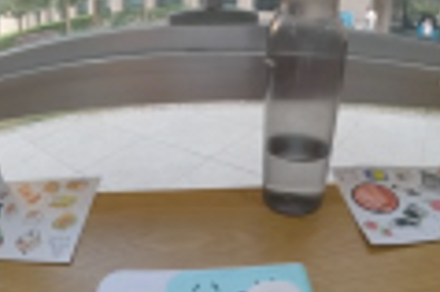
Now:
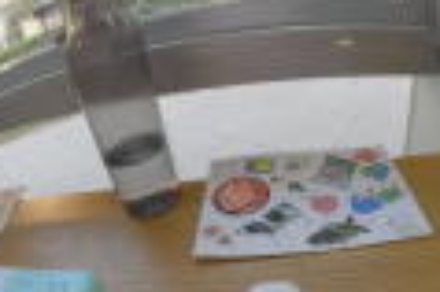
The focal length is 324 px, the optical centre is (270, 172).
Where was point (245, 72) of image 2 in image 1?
[364, 93]
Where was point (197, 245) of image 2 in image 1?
[367, 237]
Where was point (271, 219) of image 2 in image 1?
[411, 216]
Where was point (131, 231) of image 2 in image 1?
[286, 227]
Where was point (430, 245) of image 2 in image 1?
out of view
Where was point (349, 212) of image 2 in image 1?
out of view
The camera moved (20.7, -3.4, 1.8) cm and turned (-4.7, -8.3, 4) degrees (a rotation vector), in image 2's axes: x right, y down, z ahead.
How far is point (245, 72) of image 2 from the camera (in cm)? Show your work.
In image 1: (364, 93)
Lens distortion: too large to triangulate
Depth by eye ≈ 37.1 cm
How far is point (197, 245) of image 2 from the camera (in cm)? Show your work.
In image 1: (367, 237)
Lens distortion: small
Corrected for the turn = (367, 237) rotated by (4.7, 8.3, -4) degrees = (423, 204)
Disparity in x = 423 - 197 = 226 px
Pixels from centre = 423 - 270 = 153 px
Depth = (focal length · move right - pixels from centre · move ahead) / disparity = (324 · 20.7 - 153 · 1.8) / 226 = (6706.8 - 275.4) / 226 = 6431.4 / 226 = 28.5 cm
